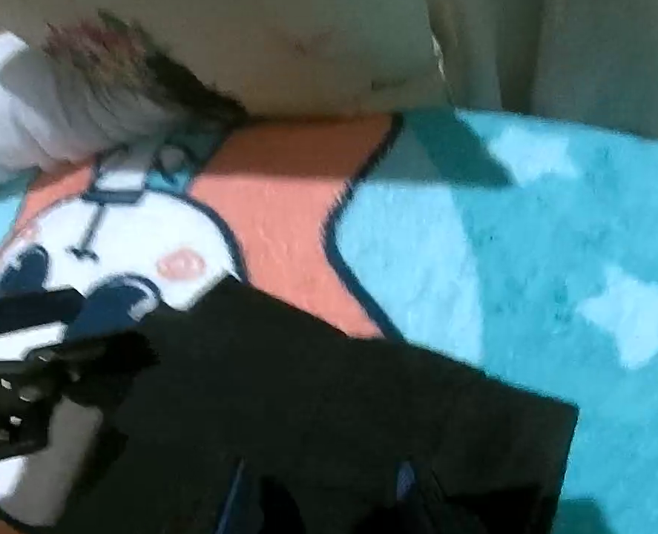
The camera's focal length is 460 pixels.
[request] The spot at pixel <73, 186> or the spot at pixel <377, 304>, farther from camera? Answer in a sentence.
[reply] Of the two, the spot at pixel <73, 186> and the spot at pixel <377, 304>, the farther is the spot at pixel <73, 186>.
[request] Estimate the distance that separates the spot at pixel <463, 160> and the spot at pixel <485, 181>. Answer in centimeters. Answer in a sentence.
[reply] The spot at pixel <463, 160> and the spot at pixel <485, 181> are 2.1 centimetres apart.
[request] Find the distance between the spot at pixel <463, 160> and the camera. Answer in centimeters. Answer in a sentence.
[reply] The depth at the spot at pixel <463, 160> is 24.8 centimetres.
